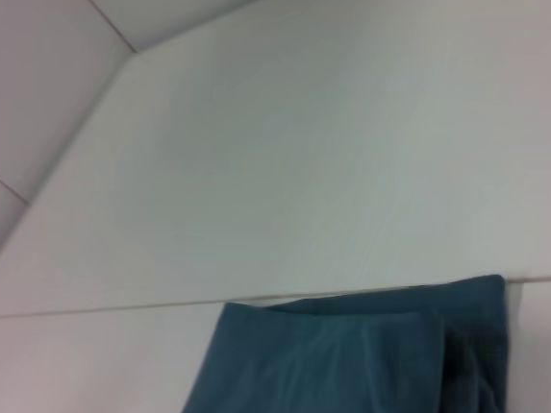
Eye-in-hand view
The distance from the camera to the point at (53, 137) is 1045 millimeters.
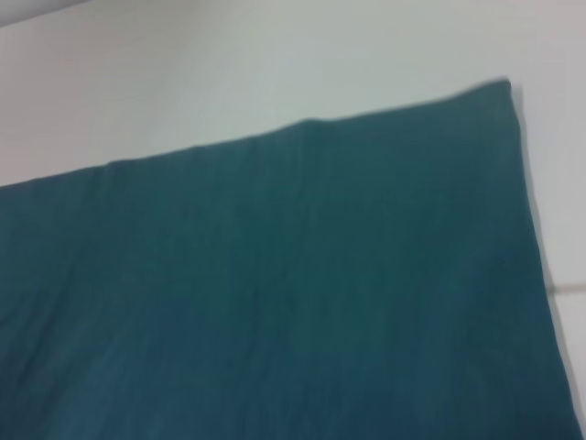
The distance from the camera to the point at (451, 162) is 389 millimeters.
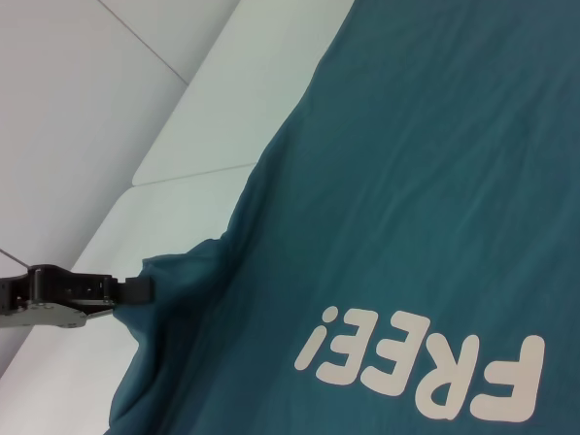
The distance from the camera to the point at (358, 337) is 393 millimeters.
